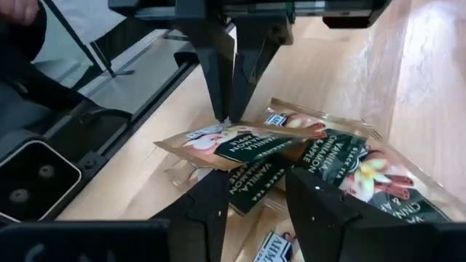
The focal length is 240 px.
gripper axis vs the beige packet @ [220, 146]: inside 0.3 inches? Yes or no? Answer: no
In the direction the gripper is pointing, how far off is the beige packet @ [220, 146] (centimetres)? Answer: 3.1 centimetres
